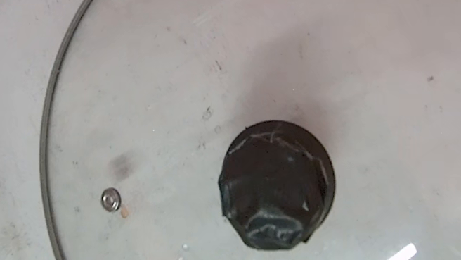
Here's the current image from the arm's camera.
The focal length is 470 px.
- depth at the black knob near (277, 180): 16.4 cm
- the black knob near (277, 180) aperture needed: 4.1 cm
